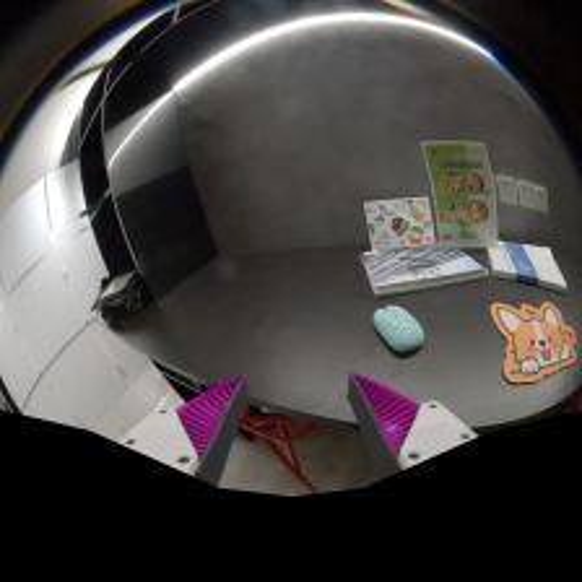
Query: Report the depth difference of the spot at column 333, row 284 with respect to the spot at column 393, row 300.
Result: around 11.9 centimeters
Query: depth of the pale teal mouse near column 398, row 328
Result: around 30.4 centimeters
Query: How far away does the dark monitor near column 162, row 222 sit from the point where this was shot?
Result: around 75.9 centimeters
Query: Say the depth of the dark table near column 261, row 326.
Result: around 46.1 centimeters
